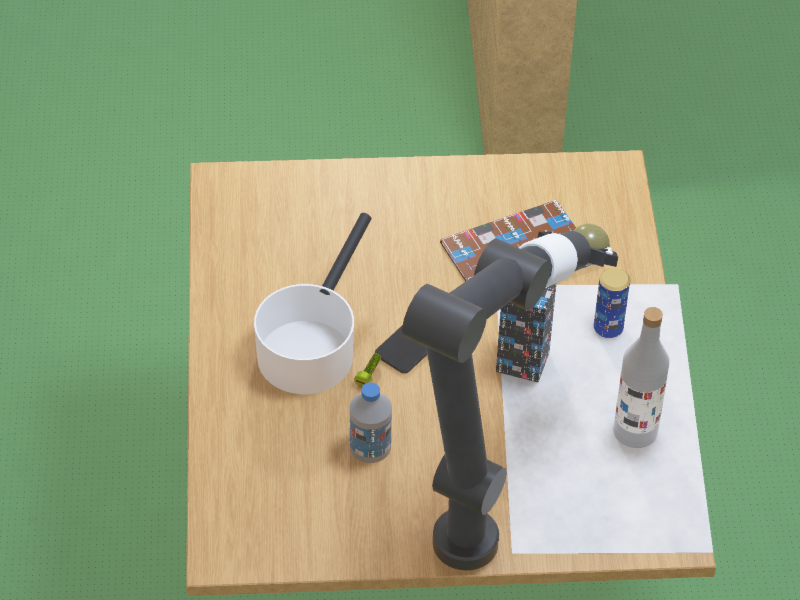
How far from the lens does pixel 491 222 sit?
4089mm

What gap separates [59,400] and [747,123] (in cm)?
182.0

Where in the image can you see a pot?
(308, 329)

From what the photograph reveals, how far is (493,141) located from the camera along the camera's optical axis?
16.904 feet

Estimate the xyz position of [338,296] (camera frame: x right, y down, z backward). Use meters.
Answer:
(-0.106, -0.006, -3.857)

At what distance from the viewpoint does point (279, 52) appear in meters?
5.63

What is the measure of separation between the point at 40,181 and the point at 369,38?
93.0 centimetres

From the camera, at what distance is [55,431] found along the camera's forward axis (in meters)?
4.83

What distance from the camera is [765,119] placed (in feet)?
18.04

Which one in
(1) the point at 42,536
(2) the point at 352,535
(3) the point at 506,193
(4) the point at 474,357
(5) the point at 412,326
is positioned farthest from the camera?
(1) the point at 42,536

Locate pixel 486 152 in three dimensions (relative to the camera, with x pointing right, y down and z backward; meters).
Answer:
(0.206, -0.350, -5.335)

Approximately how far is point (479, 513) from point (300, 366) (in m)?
0.44

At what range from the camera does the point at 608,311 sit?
12.691ft

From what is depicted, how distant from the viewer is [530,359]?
3.82 meters

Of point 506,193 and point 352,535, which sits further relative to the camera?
point 506,193

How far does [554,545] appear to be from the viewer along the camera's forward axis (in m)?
3.63

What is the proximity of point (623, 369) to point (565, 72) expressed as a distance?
4.859ft

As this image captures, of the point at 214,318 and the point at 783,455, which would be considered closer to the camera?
the point at 214,318
